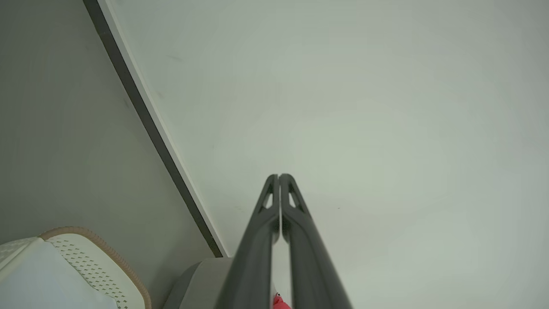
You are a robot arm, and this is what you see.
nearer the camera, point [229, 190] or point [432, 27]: point [432, 27]
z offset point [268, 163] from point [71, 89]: 0.248 m
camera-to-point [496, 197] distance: 0.706 m
